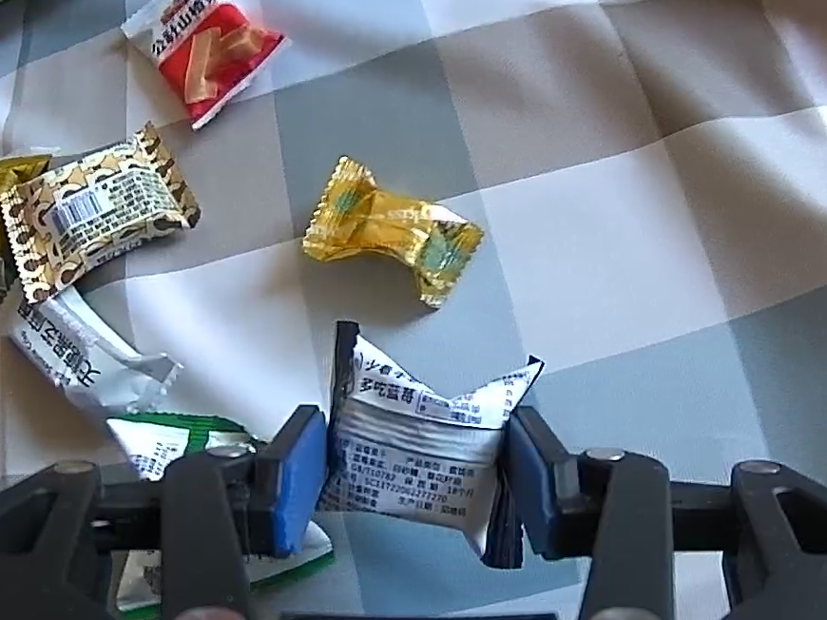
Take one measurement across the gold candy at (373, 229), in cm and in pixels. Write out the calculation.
Real size ≈ 5.1 cm
Endpoints: (318, 201), (459, 275)
Size in pixels = √((459 - 318)² + (275 - 201)²) = 159 px
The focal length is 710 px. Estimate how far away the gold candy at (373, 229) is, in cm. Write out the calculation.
Depth = focal length · real size / size in pixels = 710 · 5.1 / 159 = 22.8 cm
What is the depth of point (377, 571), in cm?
19.5
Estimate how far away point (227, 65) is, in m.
0.259
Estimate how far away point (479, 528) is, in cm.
13.6
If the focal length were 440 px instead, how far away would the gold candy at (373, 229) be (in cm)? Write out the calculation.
Depth = focal length · real size / size in pixels = 440 · 5.1 / 159 = 14.1 cm
